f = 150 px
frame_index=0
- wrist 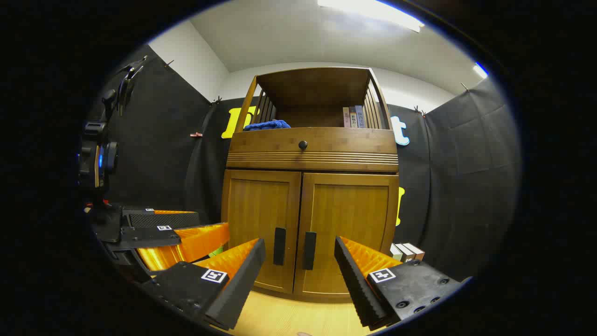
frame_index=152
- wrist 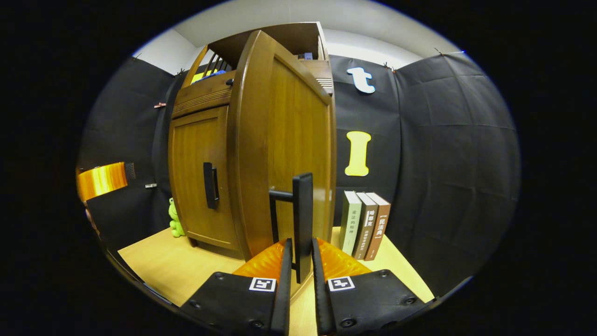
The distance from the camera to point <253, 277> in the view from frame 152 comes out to 0.064m.
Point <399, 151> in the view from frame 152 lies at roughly 0.902m from the camera.
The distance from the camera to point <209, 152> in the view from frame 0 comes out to 0.991m.
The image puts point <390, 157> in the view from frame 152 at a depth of 0.909m.
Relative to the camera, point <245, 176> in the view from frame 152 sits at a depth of 0.115m.
